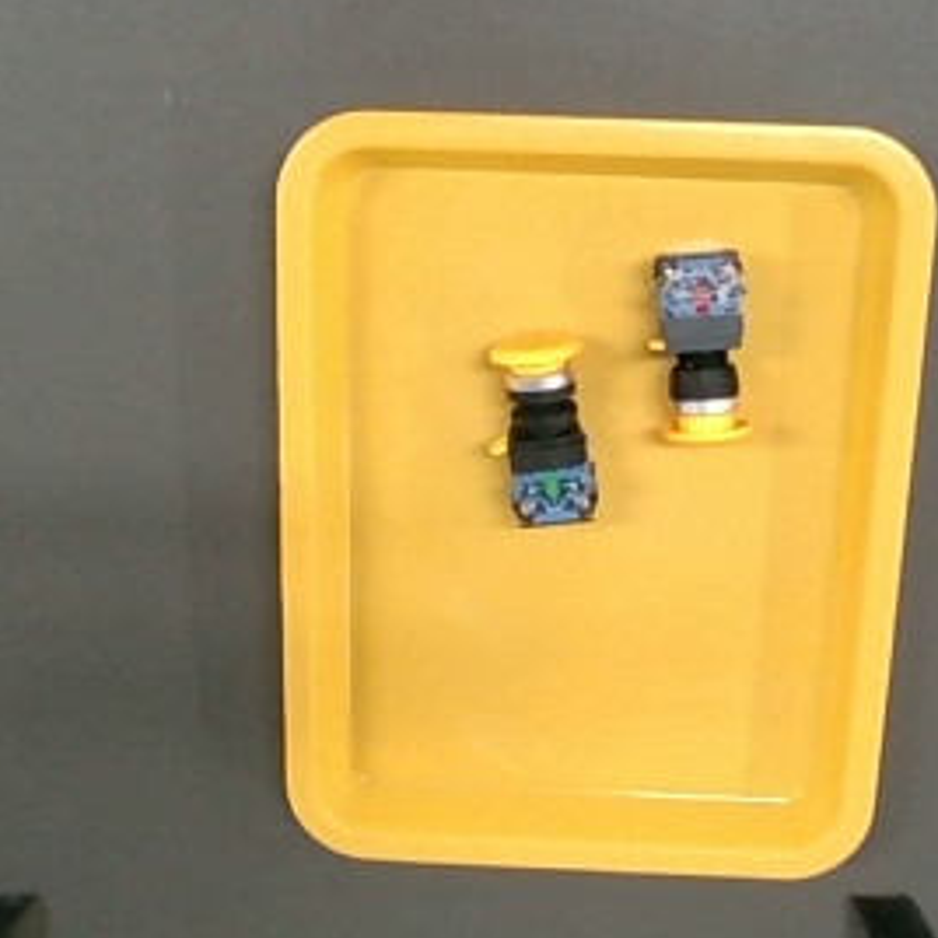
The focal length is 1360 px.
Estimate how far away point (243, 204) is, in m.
0.583
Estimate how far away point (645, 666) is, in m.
0.626
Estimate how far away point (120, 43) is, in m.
0.569
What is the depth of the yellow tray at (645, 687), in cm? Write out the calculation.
Real span ≈ 33.4 cm
Edge pixels: (577, 865), (610, 120)
Apparent span = √((610 - 577)² + (865 - 120)²) = 746 px
Distance from the camera = focal length · real span / apparent span = 1360 · 33.4 / 746 = 60.9 cm
